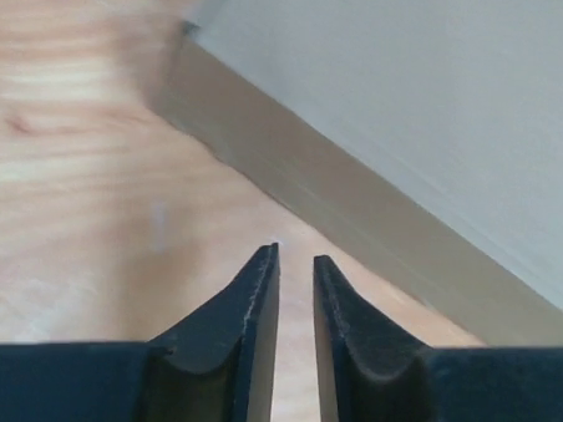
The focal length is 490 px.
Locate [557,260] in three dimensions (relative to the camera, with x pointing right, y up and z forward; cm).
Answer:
(11.6, -2.1, 20.0)

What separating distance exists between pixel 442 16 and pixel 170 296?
159 millimetres

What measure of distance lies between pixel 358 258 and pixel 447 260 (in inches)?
1.88

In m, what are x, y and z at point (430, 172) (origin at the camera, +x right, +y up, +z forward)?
(0.056, 0.015, 0.181)

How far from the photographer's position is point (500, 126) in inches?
7.70

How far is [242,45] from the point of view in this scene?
159 millimetres

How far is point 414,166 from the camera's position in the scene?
179 millimetres

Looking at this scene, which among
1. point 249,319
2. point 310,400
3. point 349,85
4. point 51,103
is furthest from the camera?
point 310,400

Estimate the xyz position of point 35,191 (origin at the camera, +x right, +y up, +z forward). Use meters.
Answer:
(-0.096, 0.008, 0.192)

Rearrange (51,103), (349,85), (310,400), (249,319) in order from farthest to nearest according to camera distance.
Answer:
1. (310,400)
2. (51,103)
3. (349,85)
4. (249,319)

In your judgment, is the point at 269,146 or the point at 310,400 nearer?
the point at 269,146

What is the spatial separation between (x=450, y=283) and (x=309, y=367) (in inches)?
2.94

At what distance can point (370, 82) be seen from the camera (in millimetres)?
175

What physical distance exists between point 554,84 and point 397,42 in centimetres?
8.1

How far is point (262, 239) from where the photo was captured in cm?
22.1

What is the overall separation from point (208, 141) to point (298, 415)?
0.422 feet

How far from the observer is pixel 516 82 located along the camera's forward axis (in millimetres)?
200

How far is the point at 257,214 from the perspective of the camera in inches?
8.71

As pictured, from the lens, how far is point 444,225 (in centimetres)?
18.1

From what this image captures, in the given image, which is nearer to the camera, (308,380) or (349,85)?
(349,85)

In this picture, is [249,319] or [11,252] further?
[11,252]

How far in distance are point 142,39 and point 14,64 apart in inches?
2.02

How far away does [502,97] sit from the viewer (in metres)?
0.197
